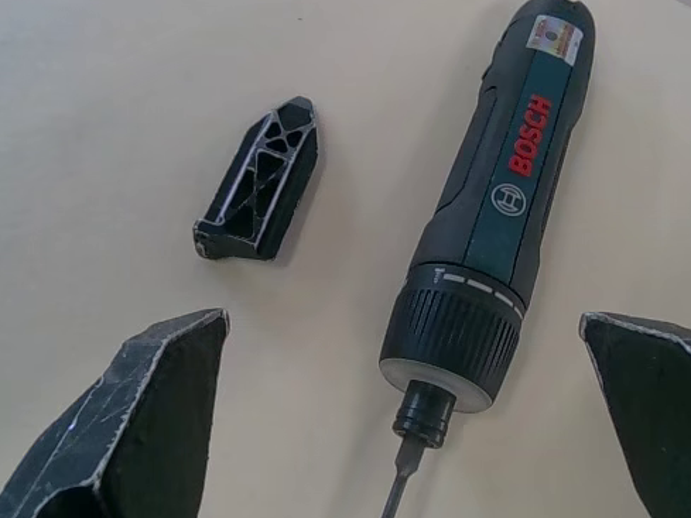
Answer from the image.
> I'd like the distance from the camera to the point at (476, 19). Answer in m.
From where the picture was taken, the point at (476, 19) is about 0.231 m away.
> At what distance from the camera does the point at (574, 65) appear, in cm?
The point at (574, 65) has a depth from the camera of 20.1 cm.
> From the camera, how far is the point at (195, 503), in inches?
The z-distance from the camera to the point at (195, 503) is 3.3 in.
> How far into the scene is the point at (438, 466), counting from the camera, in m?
The z-distance from the camera to the point at (438, 466) is 0.161 m.
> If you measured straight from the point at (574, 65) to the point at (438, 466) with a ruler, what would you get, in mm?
Measured point to point, the point at (574, 65) and the point at (438, 466) are 150 mm apart.
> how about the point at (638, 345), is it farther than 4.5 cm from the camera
Yes
